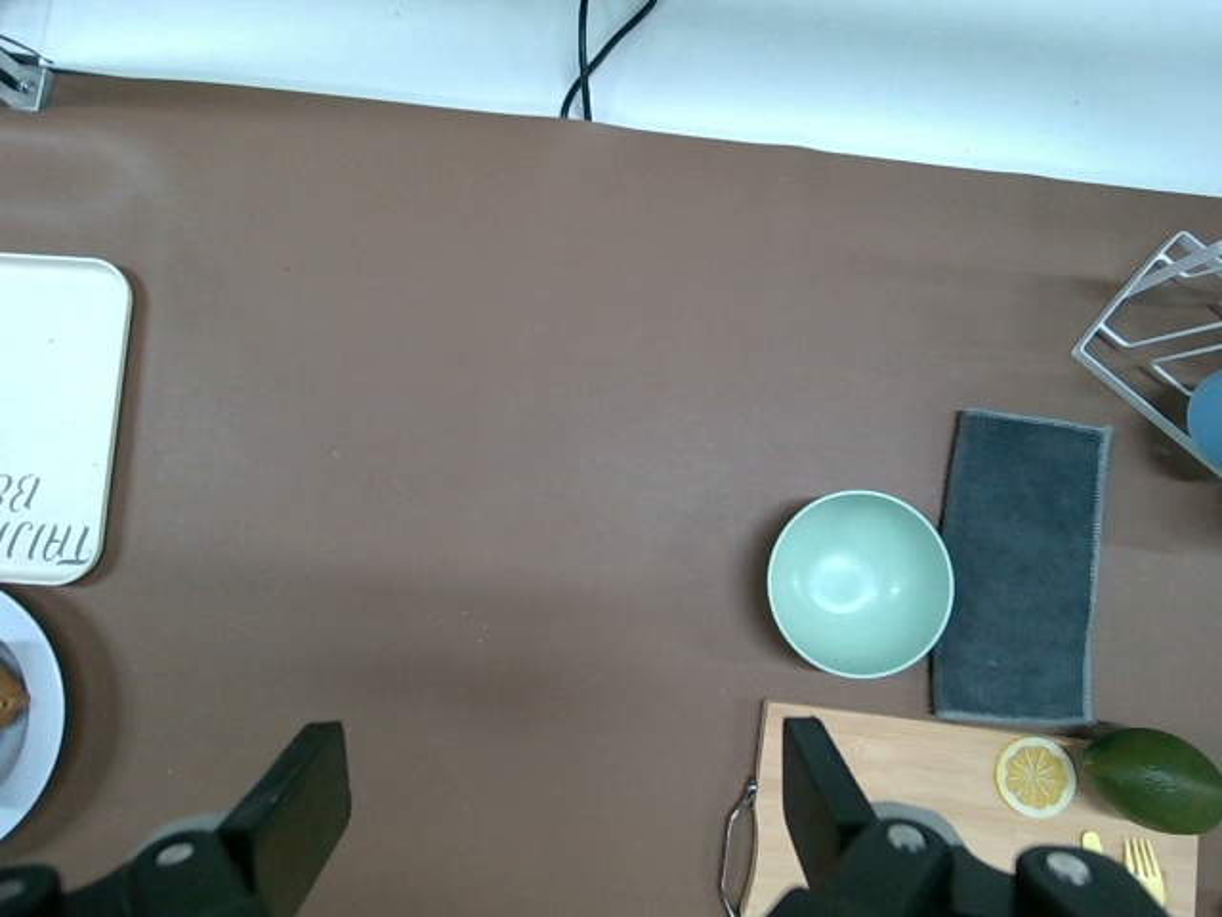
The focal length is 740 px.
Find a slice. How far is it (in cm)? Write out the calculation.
Location: (1037, 782)
Endpoints: (1005, 747), (1065, 806)
Span in pixels = sqrt((1065 - 1005)**2 + (806 - 747)**2) = 84 px
Physical span ~ 6.0 cm
Distance from the camera = focal length * physical span / span in pixels = 740 * 6.0 / 84 = 52.9 cm
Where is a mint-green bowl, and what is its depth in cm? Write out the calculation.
Location: (860, 568)
Endpoints: (861, 491), (861, 677)
Span in pixels = 677 - 491 = 186 px
Physical span ~ 13.3 cm
Distance from the camera = focal length * physical span / span in pixels = 740 * 13.3 / 186 = 52.9 cm
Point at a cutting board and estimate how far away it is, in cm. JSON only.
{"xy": [930, 763], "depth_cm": 55.1}
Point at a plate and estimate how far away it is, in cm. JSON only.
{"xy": [31, 744], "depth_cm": 54.5}
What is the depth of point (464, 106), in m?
0.62
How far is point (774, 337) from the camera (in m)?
0.60
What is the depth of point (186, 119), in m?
0.62
